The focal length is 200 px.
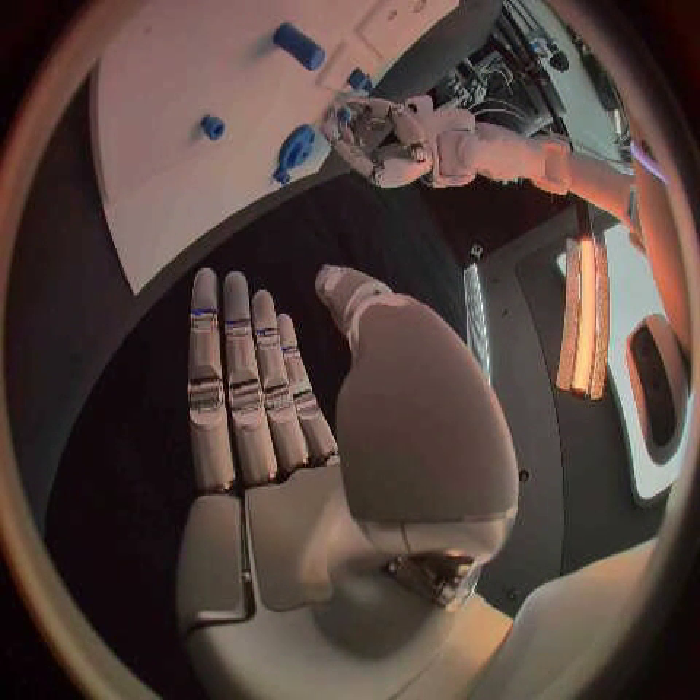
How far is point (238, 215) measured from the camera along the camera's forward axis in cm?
26.7

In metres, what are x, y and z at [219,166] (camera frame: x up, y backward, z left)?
(0.143, -0.137, 0.123)

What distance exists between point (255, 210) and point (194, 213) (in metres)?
0.17

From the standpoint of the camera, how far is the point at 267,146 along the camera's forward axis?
17.3 cm

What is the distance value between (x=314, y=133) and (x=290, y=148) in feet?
0.16

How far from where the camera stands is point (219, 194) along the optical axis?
167mm

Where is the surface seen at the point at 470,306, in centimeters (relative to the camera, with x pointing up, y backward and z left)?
(49.5, -249.0, -182.0)

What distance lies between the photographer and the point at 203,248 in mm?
224

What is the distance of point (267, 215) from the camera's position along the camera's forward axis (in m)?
0.32

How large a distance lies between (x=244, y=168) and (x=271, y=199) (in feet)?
0.55

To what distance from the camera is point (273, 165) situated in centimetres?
21.4

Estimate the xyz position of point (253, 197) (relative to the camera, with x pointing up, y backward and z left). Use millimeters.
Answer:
(177, -234, 134)

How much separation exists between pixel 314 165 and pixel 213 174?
25.8 centimetres

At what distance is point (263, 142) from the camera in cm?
16.1

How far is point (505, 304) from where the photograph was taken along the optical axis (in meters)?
2.01

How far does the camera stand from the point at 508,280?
205.1cm
